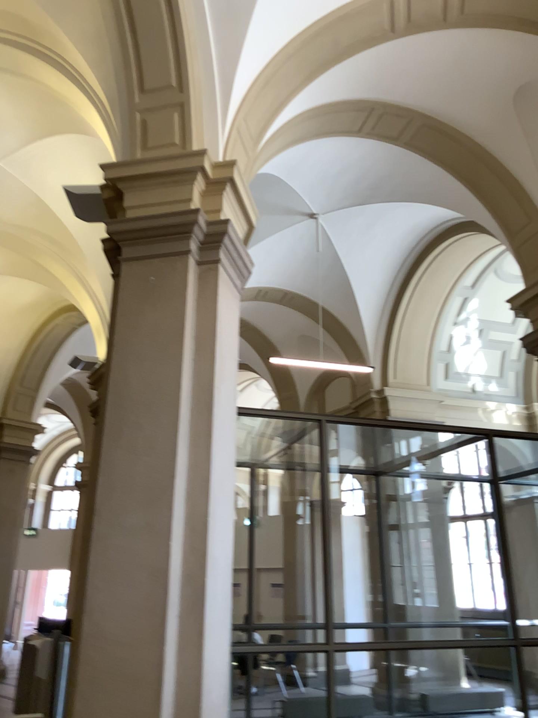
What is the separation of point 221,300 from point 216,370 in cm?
61

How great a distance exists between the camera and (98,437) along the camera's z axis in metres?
4.07

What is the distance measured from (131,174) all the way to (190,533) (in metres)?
2.75

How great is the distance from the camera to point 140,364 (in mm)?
4141

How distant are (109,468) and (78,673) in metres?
1.22

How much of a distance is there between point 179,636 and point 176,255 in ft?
8.52

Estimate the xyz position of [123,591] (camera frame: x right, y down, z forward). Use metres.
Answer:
(-0.90, 1.43, 3.62)

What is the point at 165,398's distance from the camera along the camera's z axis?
4020mm

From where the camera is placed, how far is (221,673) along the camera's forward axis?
3662 mm

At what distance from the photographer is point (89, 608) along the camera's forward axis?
362 centimetres

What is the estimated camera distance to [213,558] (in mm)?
3795

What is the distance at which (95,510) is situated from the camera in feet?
12.7

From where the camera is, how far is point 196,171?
4621 millimetres

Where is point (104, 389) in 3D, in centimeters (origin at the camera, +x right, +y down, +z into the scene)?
(-118, 23, 421)

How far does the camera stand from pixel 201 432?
4070 millimetres

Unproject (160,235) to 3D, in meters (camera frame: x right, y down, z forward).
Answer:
(-0.83, -0.92, 4.48)
